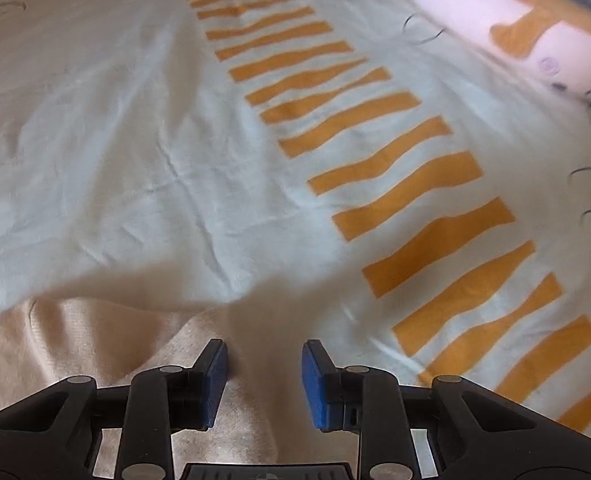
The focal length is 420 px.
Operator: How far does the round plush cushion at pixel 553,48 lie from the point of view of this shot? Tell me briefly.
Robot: Close to 239 millimetres.
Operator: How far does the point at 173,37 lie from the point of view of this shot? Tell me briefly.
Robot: Close to 291 millimetres.
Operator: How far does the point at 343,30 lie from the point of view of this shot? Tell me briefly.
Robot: Close to 302 millimetres.
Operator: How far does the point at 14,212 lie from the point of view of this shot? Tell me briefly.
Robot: Close to 202 millimetres.
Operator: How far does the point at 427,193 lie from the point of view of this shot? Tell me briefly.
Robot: Close to 208 millimetres.
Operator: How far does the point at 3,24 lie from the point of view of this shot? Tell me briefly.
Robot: Close to 336 millimetres.
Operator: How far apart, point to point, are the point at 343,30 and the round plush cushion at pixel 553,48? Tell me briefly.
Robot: Somewhere around 164 millimetres.
